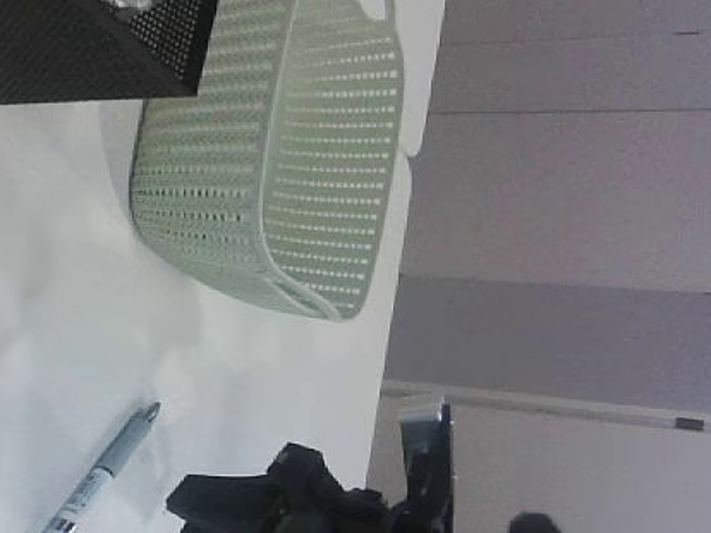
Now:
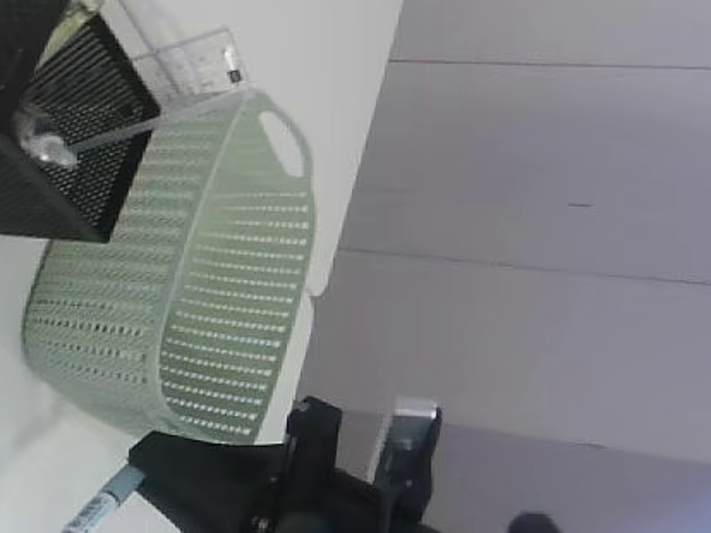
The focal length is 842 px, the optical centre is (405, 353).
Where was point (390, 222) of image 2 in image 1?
[485, 77]
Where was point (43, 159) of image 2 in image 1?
[120, 5]
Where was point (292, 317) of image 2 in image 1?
[389, 173]
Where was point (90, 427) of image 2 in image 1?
[205, 297]
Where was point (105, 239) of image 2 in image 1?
[193, 94]
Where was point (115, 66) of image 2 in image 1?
out of view
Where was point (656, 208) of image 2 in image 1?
out of view
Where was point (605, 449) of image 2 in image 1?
out of view
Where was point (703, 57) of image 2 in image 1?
out of view
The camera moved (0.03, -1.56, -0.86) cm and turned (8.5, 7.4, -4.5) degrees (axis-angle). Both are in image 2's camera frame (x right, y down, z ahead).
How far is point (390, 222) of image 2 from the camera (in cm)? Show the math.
In image 1: (485, 77)
Lens distortion: small
Without the rotation = (485, 77) rotated by (-8.5, -7.4, 4.5) degrees = (391, 213)
Disparity in y = 213 - 222 = -9 px, too small to triangulate
Depth by eye ≈ 194.8 cm
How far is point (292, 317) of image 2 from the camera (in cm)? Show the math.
In image 1: (389, 173)
Lens distortion: small
Without the rotation = (389, 173) rotated by (-8.5, -7.4, 4.5) degrees = (290, 294)
Disparity in y = 294 - 317 = -23 px
Pixels from centre = 294 - 353 = -59 px
Depth = (focal length * move down - pixels from centre * move ahead) / disparity = (842 * (-1.56) - (-59) * (-0.86)) / (-23) = (-1313.52 - 50.74) / (-23) = -1364.26 / (-23) = 59.3 cm
